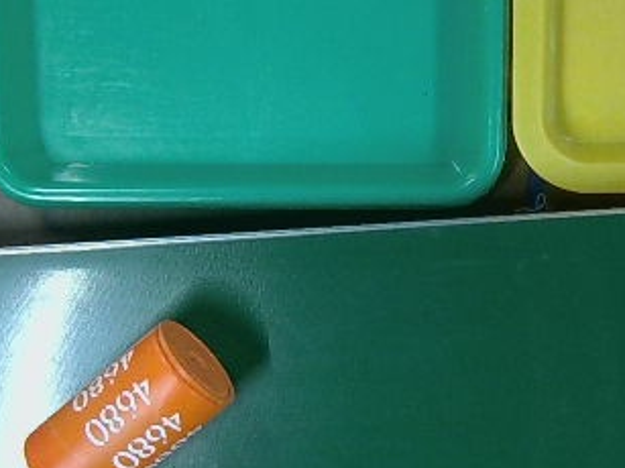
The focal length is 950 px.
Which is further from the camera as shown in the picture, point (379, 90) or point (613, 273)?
point (379, 90)

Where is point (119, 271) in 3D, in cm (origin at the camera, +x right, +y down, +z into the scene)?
(-8.5, 1.7, 43.1)

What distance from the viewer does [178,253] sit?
1.402 ft

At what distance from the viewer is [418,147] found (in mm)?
477

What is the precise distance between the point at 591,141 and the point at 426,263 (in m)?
0.119

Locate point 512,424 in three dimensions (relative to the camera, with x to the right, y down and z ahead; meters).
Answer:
(0.090, 0.086, 0.419)

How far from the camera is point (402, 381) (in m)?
0.423

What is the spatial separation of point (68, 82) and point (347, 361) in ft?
0.653

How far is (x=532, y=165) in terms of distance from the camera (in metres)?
0.444

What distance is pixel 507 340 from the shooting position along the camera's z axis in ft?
1.365

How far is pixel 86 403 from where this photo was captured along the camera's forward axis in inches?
16.26

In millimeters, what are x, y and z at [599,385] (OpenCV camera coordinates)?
(129, 68, 413)

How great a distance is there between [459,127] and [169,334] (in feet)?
0.574

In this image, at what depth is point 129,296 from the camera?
0.432m

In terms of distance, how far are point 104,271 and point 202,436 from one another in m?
0.086

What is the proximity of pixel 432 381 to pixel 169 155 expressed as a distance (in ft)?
0.579

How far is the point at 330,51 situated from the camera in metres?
0.476

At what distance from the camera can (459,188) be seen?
0.452 metres

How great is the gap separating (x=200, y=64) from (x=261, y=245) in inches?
4.37

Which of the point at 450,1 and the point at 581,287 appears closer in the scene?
the point at 581,287
